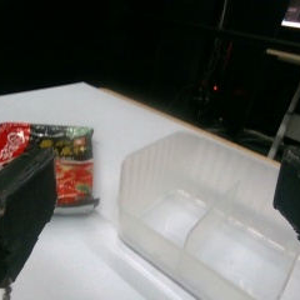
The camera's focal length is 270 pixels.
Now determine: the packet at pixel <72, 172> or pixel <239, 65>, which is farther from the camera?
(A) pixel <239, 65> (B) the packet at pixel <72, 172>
A
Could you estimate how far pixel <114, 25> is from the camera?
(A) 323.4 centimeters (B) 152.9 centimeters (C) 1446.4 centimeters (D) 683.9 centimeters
B
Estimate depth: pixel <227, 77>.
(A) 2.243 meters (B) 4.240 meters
A
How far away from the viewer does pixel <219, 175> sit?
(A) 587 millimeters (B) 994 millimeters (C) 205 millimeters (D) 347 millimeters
D
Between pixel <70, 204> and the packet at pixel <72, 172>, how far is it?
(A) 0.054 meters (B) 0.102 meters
A
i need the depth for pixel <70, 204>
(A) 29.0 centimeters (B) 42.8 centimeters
A
